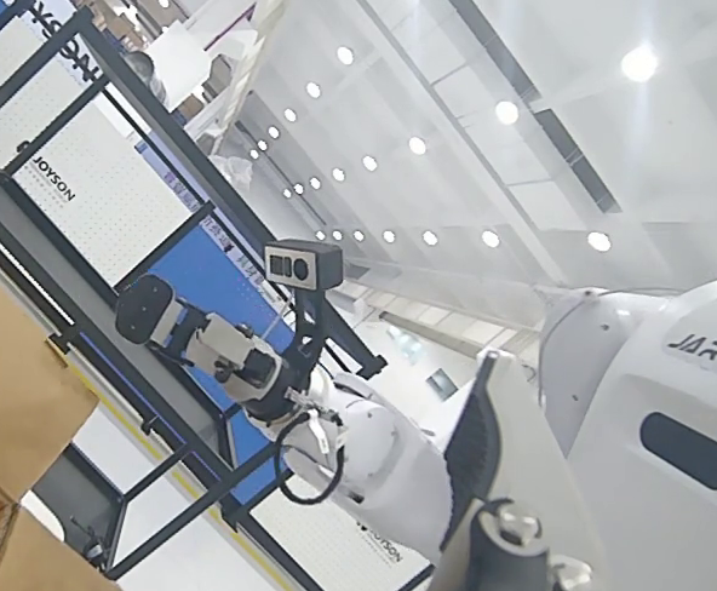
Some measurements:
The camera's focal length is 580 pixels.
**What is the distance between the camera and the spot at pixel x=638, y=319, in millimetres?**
Approx. 471 mm

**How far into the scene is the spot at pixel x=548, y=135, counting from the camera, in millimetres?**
Approx. 6364 mm

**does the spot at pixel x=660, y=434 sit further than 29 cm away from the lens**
Yes

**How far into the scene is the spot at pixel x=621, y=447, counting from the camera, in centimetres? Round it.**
Approx. 41 cm

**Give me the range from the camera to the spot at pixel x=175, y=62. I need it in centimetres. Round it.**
Approx. 603 cm

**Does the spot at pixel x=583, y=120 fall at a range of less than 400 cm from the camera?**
No

